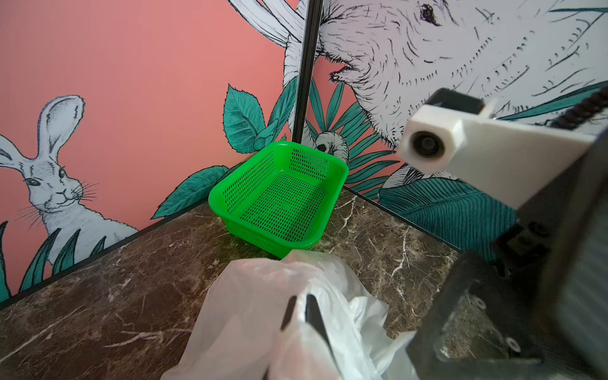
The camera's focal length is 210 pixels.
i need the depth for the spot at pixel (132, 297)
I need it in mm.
About 384 mm

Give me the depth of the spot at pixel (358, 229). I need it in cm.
About 59.5 cm

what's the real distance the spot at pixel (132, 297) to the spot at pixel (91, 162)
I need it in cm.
About 24.4 cm

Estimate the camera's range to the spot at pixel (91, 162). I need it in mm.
About 395 mm

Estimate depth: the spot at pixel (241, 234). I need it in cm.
About 48.5 cm

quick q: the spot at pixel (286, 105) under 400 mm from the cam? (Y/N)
N

